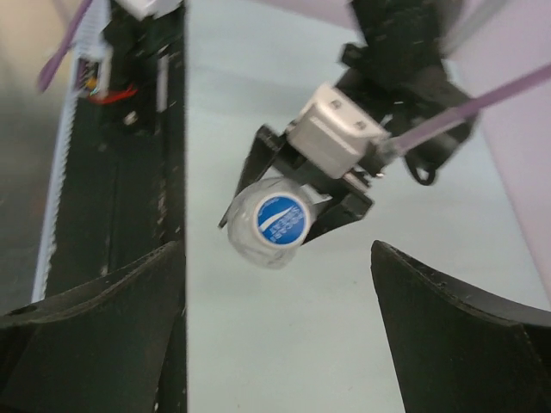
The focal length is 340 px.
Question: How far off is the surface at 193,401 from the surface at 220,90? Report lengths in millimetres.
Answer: Roughly 454 mm.

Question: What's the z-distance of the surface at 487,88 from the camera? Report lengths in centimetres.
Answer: 83.2 cm.

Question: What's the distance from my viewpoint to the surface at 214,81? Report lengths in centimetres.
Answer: It's roughly 56.3 cm from the lens.

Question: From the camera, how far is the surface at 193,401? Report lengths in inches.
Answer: The camera is 14.6 in from the surface at 193,401.

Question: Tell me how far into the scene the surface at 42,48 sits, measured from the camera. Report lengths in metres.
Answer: It's roughly 0.470 m from the lens.

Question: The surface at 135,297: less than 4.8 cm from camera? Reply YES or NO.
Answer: NO

